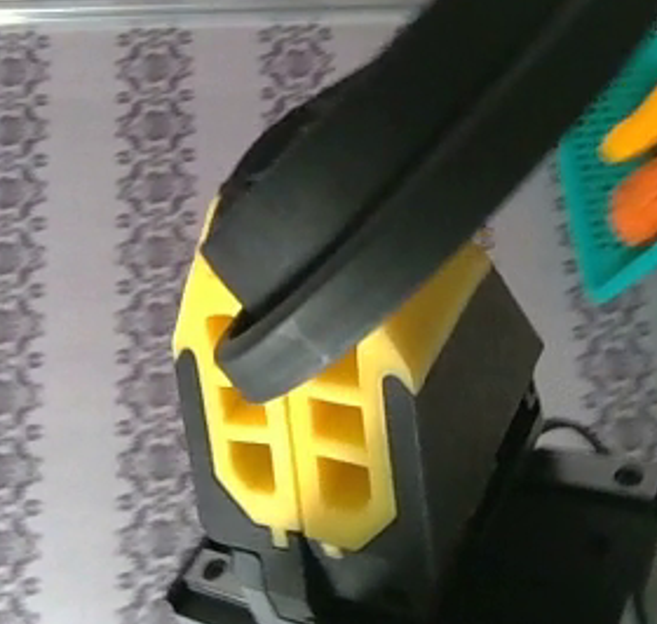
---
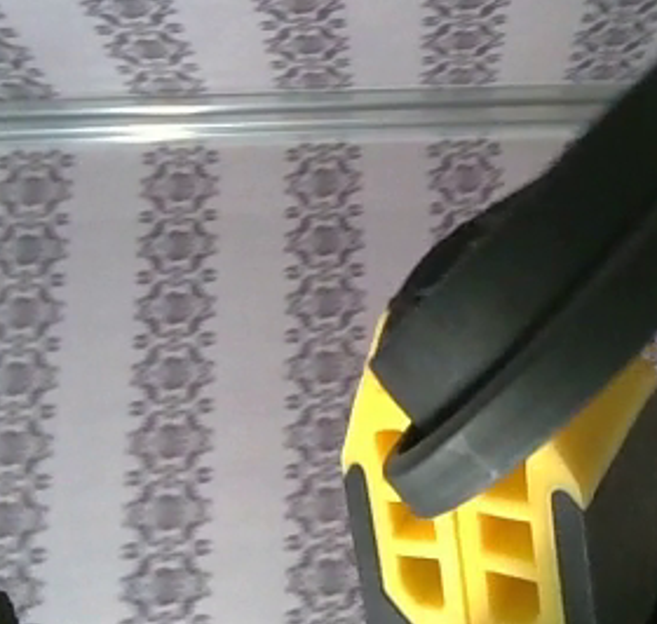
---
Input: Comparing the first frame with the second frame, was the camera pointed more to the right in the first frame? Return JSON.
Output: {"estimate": "yes"}
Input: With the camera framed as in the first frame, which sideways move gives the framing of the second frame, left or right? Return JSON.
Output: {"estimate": "left"}
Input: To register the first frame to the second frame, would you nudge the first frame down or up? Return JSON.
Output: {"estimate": "down"}
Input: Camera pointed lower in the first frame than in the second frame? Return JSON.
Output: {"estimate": "yes"}
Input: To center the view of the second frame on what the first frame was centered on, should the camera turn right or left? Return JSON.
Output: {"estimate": "right"}
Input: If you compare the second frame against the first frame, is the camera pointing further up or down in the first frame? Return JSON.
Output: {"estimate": "down"}
